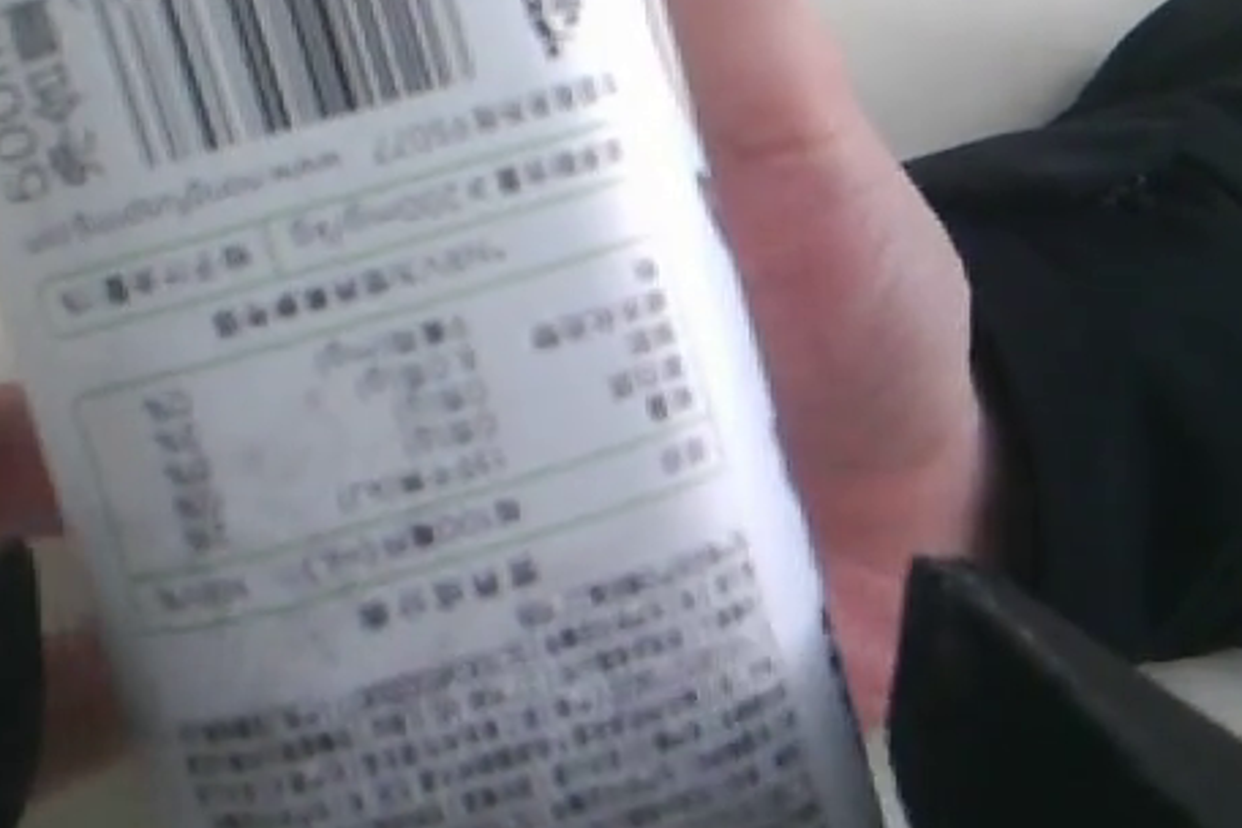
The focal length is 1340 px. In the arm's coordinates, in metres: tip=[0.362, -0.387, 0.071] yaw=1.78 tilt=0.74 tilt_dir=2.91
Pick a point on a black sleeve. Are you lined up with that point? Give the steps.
Black sleeve: pixel (1150, 241)
Where the gripper would land if it went straight down: (490, 647)
Offset right in the image ≈ 0.111 m
Offset up in the image ≈ 0.060 m
Image right, in the arm's axes = (cos(yaw), sin(yaw)) = (cos(1.78), sin(1.78)) = (-0.208, 0.978)
Image up, in the arm's axes = (-sin(yaw), cos(yaw)) = (-0.978, -0.208)
Move = offset right · image right + offset up · image up = 0.111 · (-0.208, 0.978) + 0.060 · (-0.978, -0.208) = (-0.082, 0.096) m
Target = tip + move = (0.362, -0.387) + (-0.082, 0.096) = (0.280, -0.291) m
Length of the move = √((-0.082)² + 0.096²) = 0.126 m
Lined up (within 0.02 m)? 0.126 ≥ 0.02, so no
